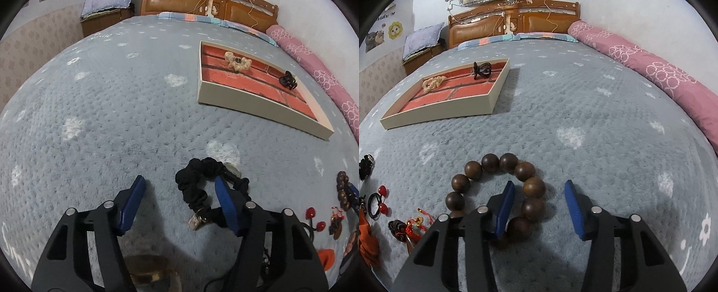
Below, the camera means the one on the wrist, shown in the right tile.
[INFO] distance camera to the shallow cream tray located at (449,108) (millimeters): 181
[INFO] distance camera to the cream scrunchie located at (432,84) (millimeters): 271
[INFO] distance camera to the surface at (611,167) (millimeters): 135
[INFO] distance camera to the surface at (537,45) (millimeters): 760
